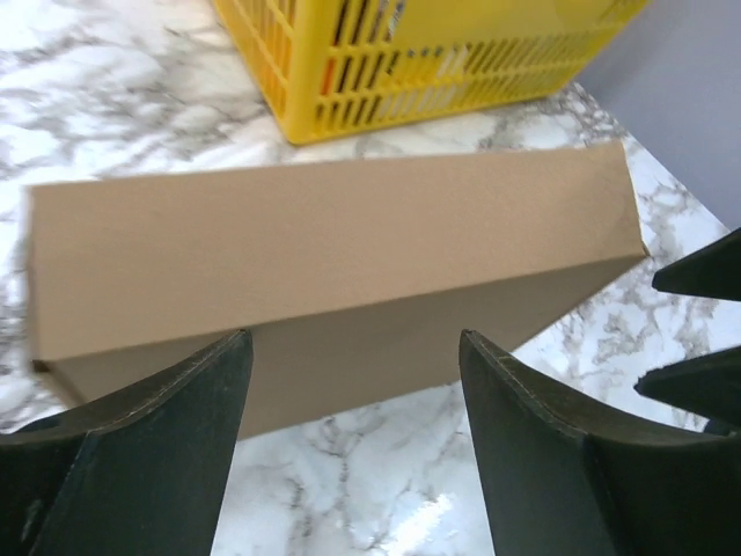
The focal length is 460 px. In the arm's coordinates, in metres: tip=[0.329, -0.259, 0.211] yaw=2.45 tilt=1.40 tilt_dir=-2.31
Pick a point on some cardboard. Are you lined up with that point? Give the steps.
Cardboard: at (356, 265)
Spot straight below the gripper: (284, 445)
Gap right in the picture ≈ 0.002 m
Gap up in the picture ≈ 0.033 m
Picture right, in the arm's axes = (cos(yaw), sin(yaw)) = (cos(2.45), sin(2.45)) = (-0.770, 0.638)
Picture up, in the arm's axes = (-sin(yaw), cos(yaw)) = (-0.638, -0.770)
Move = gap right × picture right + gap up × picture up = 0.002 × (-0.770, 0.638) + 0.033 × (-0.638, -0.770) = (-0.023, -0.024) m
Goal = tip + move = (0.329, -0.259) + (-0.023, -0.024) = (0.306, -0.283) m
Length of the move = √((-0.023)² + (-0.024)²) = 0.033 m
Lined up (within 0.02 m)? 0.033 ≥ 0.02, so no
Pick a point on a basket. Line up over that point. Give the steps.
Basket: at (340, 66)
Spot straight below the gripper: (284, 445)
Gap right in the picture ≈ 0.004 m
Gap up in the picture ≈ 0.255 m
Picture right, in the arm's axes = (cos(yaw), sin(yaw)) = (cos(2.45), sin(2.45)) = (-0.770, 0.638)
Picture up, in the arm's axes = (-sin(yaw), cos(yaw)) = (-0.638, -0.770)
Move = gap right × picture right + gap up × picture up = 0.004 × (-0.770, 0.638) + 0.255 × (-0.638, -0.770) = (-0.166, -0.194) m
Goal = tip + move = (0.329, -0.259) + (-0.166, -0.194) = (0.163, -0.453) m
Length of the move = √((-0.166)² + (-0.194)²) = 0.255 m
Lined up already (within 0.02 m)? 0.255 ≥ 0.02, so no
